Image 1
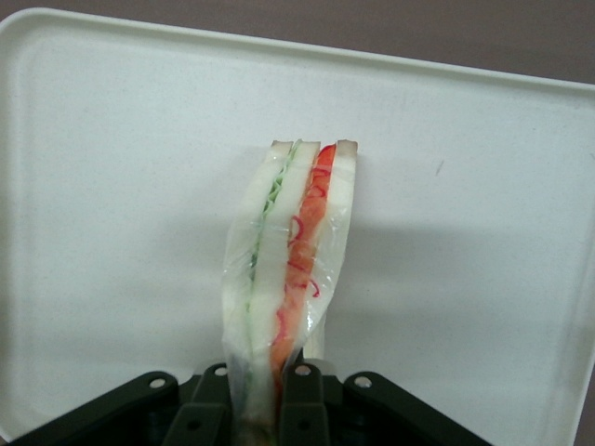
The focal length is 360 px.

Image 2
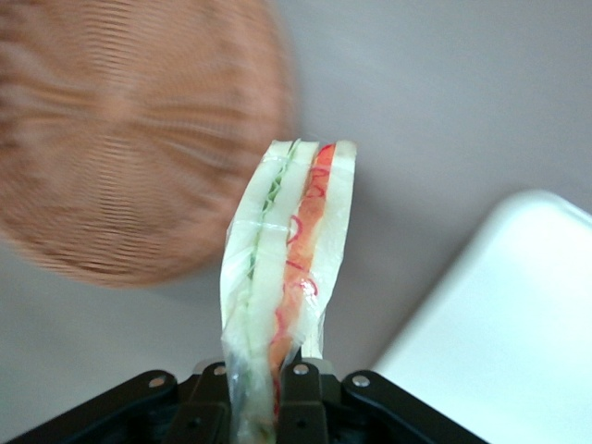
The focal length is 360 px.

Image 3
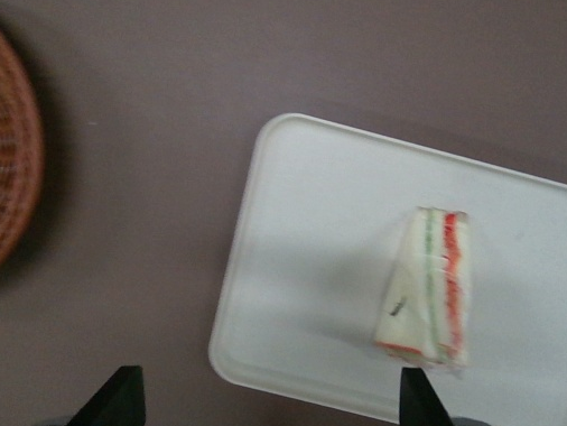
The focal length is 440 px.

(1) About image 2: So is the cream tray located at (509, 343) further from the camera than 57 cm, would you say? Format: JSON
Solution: {"answer": false}
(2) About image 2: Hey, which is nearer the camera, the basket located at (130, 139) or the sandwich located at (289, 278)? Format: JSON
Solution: {"answer": "sandwich"}
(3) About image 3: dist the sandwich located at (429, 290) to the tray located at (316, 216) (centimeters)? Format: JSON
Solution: {"answer_cm": 12.3}
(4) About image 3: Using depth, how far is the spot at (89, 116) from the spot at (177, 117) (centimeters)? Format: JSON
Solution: {"answer_cm": 8.3}
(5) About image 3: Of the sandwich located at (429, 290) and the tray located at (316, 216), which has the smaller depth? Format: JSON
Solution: {"answer": "sandwich"}
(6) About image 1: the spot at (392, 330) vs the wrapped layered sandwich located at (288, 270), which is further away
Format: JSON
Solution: {"answer": "spot at (392, 330)"}
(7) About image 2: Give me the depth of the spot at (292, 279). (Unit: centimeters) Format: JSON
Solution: {"answer_cm": 13.5}
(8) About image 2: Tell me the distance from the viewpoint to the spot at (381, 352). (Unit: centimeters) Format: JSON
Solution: {"answer_cm": 34.7}
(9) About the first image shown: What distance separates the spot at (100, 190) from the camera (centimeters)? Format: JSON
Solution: {"answer_cm": 21.5}
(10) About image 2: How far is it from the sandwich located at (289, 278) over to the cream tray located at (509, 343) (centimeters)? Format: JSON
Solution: {"answer_cm": 28.4}
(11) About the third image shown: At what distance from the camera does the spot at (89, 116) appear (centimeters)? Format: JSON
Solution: {"answer_cm": 41.6}
